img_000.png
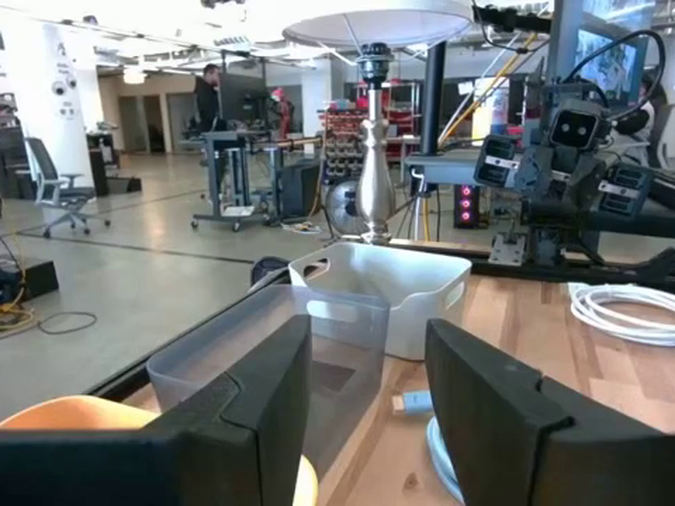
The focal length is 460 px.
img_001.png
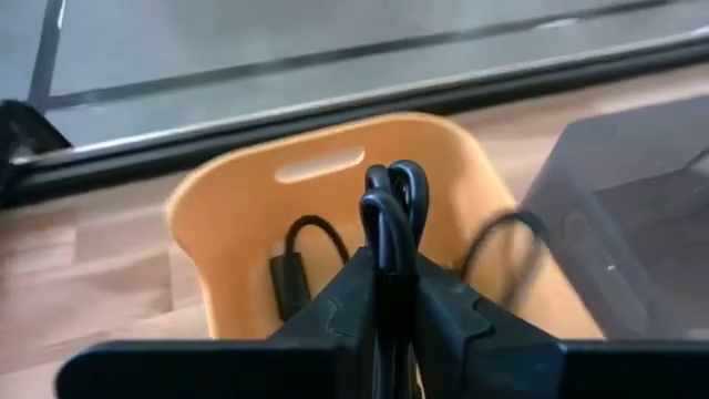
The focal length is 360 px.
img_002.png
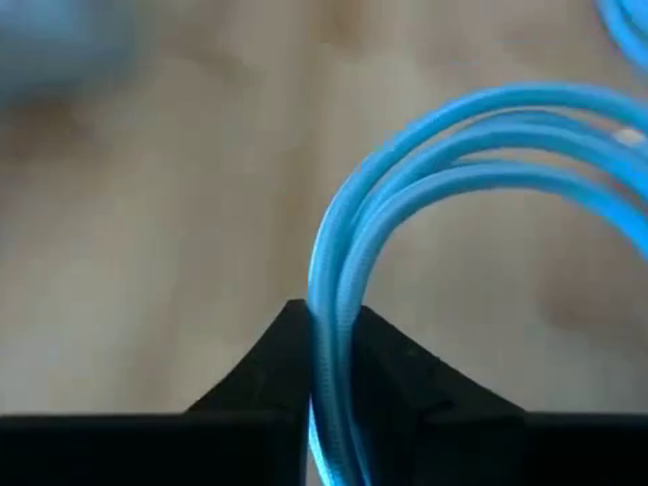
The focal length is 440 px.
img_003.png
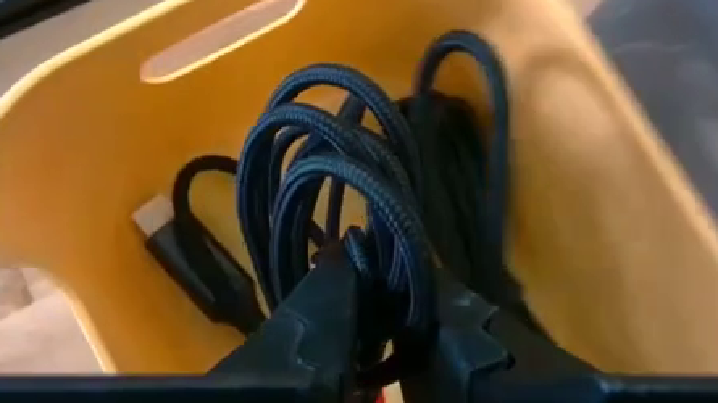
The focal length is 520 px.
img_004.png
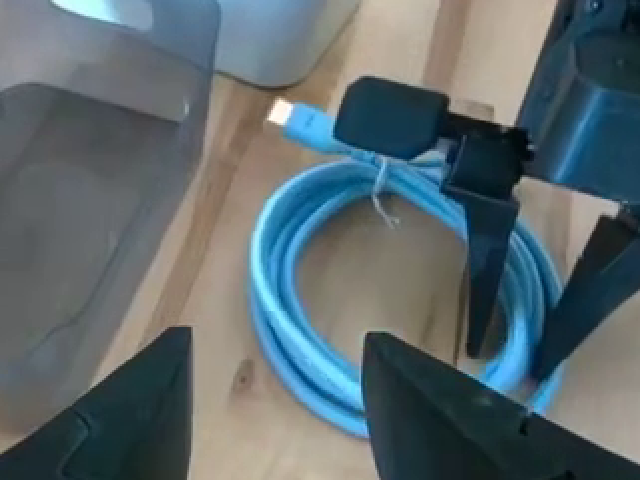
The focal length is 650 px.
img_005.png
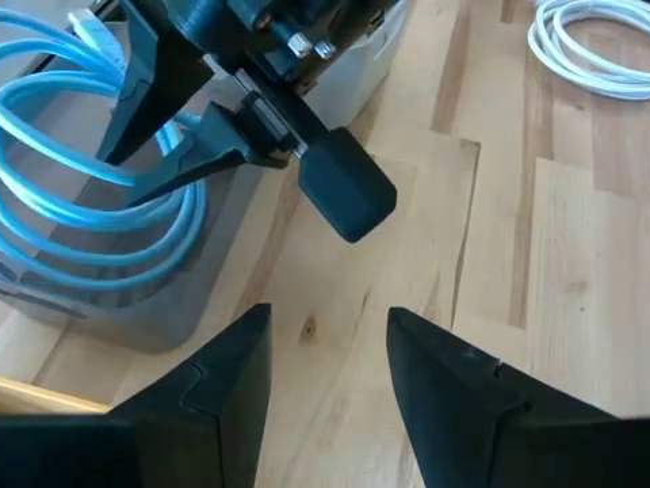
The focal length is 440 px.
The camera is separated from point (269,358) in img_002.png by 2.9 inches.
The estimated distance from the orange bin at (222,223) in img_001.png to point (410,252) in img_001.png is 5.2 inches.
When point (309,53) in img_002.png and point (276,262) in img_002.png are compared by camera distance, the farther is point (309,53) in img_002.png.
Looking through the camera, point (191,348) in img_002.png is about 6.4 inches away.
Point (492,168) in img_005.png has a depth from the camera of 13.7 inches.
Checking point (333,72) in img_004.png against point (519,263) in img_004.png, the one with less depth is point (519,263) in img_004.png.
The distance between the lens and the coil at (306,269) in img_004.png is 11.9 inches.
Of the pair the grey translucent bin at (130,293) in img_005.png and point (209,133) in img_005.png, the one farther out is the grey translucent bin at (130,293) in img_005.png.
